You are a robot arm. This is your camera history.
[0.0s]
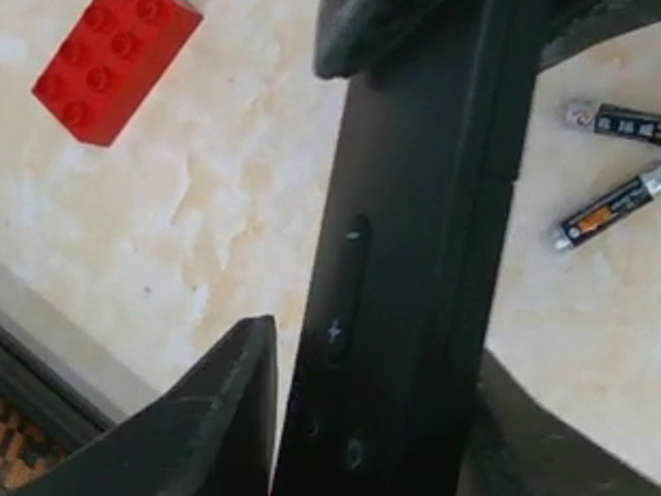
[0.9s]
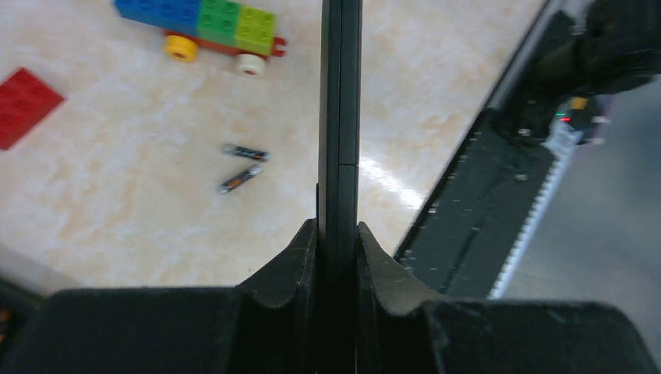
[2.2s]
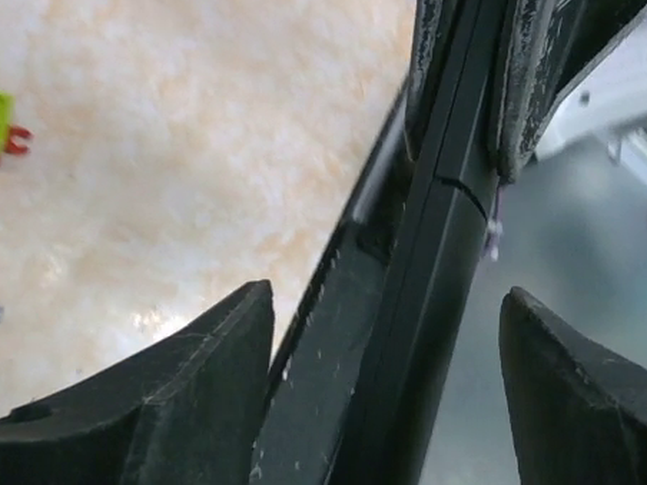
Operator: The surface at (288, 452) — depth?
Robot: ~44.6 cm
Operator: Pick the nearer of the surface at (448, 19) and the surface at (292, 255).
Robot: the surface at (448, 19)
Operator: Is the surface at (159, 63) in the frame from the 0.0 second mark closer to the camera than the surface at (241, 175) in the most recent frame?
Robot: yes
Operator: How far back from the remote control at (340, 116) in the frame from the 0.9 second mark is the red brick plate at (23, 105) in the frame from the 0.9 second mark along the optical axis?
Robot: ~16.9 cm
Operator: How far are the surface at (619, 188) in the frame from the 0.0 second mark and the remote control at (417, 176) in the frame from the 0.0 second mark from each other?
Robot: ~19.4 cm
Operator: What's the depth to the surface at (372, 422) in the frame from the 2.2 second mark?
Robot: ~11.0 cm
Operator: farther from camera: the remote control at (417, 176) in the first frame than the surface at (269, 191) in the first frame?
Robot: no
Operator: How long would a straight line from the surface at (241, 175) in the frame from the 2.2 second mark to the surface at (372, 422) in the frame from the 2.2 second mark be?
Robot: ~40.6 cm
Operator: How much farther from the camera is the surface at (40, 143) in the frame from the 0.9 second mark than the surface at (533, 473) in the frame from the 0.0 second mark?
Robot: 20.1 cm
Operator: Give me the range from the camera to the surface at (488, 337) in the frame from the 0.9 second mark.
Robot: ~3.2 cm
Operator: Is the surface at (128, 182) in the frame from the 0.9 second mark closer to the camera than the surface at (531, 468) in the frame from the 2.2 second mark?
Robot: no
